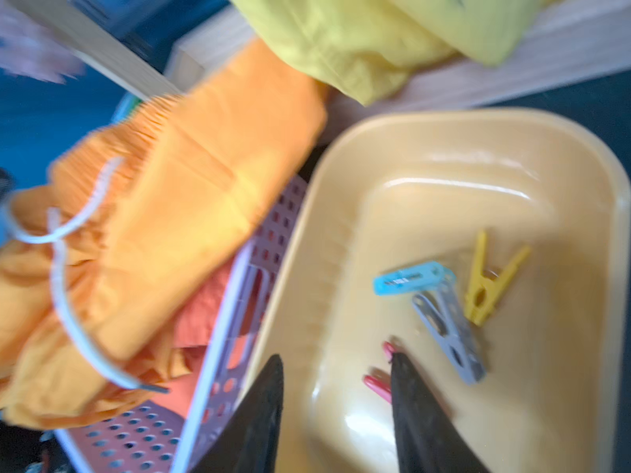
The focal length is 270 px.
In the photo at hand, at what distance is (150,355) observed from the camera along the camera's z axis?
0.680 feet

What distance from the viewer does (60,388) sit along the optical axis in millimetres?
182

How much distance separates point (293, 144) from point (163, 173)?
0.09m

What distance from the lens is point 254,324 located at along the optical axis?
0.20 meters

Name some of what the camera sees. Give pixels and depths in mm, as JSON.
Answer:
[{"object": "yellow clothespin", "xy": [490, 282], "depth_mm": 163}, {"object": "grey clothespin", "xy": [449, 335], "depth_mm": 167}, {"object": "teal clothespin", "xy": [412, 278], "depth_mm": 183}]

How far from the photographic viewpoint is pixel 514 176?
16.6cm

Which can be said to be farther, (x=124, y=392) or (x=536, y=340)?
(x=124, y=392)

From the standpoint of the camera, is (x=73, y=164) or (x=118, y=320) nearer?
(x=118, y=320)

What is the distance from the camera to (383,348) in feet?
0.63

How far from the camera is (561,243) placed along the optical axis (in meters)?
0.15

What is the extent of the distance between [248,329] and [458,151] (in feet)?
0.61

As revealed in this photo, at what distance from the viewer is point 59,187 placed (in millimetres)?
222

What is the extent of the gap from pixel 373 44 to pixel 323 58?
0.090 ft

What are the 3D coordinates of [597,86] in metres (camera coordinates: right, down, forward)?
(0.193, -0.095, 0.163)

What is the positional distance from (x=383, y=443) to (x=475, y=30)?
23.8cm

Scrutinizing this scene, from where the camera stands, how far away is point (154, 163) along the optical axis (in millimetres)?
176

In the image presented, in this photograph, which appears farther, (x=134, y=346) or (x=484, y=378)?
(x=134, y=346)

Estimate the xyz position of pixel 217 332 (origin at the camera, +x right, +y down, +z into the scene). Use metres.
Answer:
(-0.064, 0.059, 0.184)
